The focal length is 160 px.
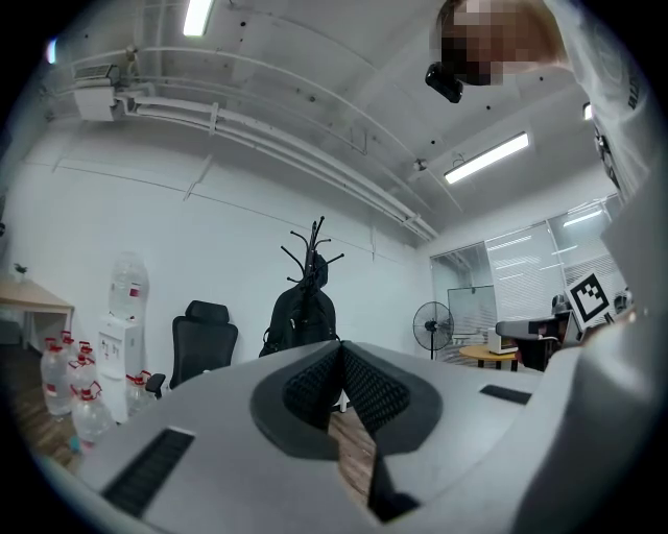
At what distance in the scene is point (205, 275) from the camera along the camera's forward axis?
114.4cm

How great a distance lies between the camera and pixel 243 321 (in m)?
1.236

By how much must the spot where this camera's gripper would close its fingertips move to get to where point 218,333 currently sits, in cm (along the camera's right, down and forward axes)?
(-94.6, 48.7, 90.8)

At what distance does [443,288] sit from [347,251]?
2147 mm

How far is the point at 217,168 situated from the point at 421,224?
3110 millimetres

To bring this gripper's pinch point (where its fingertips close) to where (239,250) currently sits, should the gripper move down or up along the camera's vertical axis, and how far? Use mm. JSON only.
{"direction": "up", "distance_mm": 194}

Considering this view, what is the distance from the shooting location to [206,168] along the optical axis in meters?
1.308

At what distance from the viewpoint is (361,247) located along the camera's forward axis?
7.666ft

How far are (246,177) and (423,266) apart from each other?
11.253 feet

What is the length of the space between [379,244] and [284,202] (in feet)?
5.361

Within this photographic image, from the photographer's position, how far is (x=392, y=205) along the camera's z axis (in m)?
2.235

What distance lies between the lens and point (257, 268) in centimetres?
143.1

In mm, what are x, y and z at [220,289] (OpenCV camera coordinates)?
(-1026, 213, 1196)

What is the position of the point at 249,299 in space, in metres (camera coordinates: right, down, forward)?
(-0.799, 0.318, 1.319)

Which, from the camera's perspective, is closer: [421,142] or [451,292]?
[421,142]

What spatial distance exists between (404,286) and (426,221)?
1604mm

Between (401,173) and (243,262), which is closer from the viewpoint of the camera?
(243,262)

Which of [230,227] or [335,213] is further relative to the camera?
[335,213]

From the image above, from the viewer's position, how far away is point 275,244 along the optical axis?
1.600 metres

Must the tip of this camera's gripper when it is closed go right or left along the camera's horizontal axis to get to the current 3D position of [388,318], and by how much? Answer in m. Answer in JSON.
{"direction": "right", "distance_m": 0.781}

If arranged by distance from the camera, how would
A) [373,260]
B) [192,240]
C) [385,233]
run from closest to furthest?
[192,240] → [373,260] → [385,233]

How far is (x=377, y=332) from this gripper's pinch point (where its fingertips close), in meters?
2.223

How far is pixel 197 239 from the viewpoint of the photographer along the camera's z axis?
1163 mm

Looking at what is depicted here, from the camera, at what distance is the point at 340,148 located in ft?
7.234

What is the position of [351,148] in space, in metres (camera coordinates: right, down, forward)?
(0.207, -1.713, 1.989)

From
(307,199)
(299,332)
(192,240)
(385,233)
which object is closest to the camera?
(299,332)

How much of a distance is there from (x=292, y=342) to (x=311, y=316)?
0.532 ft
